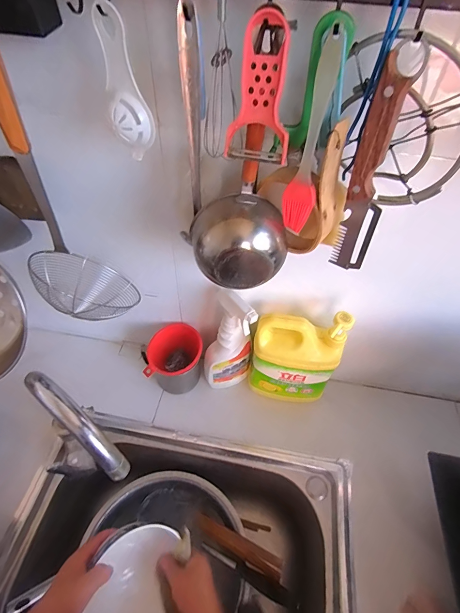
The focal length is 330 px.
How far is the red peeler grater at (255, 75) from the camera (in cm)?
26.0
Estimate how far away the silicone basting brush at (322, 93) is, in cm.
28.8
